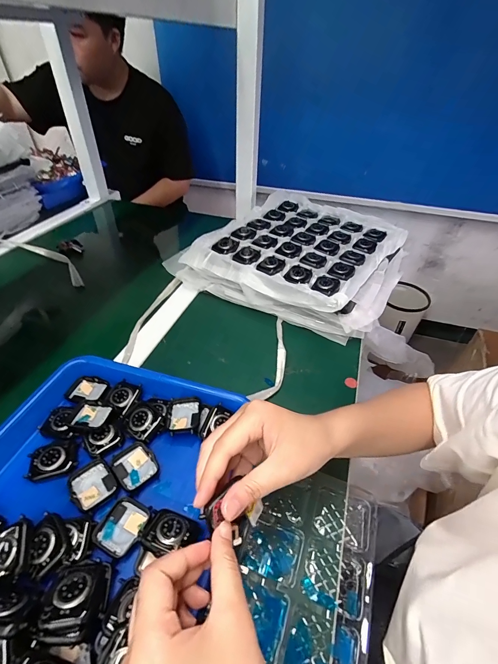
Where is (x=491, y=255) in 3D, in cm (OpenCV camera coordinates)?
(80.3, -25.5, 108.0)

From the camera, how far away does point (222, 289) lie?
555mm

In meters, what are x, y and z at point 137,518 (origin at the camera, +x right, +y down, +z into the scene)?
(-0.100, 0.167, 0.293)

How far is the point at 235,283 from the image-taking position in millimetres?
539

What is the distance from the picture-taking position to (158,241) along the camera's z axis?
130.8cm

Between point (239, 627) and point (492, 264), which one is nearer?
point (239, 627)

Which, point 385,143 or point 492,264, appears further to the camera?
point 492,264

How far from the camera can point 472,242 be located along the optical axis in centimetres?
105.0

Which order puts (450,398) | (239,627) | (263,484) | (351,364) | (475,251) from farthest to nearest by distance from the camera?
(475,251) > (351,364) > (450,398) > (263,484) > (239,627)

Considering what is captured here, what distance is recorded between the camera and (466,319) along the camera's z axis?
126.1 centimetres

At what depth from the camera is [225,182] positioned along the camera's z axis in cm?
116.4

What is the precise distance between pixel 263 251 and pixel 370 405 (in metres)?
0.308

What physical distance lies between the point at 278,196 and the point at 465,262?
817 mm

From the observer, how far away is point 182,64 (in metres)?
0.992

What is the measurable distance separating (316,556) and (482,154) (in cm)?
75.1

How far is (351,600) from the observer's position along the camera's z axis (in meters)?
0.271

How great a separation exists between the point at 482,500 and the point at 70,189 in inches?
39.39

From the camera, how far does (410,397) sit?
0.372 metres

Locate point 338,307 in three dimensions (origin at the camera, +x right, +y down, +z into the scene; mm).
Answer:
(126, -35, 458)

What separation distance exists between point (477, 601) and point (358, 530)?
108 mm

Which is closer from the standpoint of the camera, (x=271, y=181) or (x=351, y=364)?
(x=351, y=364)

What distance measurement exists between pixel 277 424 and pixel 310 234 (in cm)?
40.8

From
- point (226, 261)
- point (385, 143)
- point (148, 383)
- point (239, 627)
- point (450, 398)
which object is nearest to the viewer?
point (239, 627)
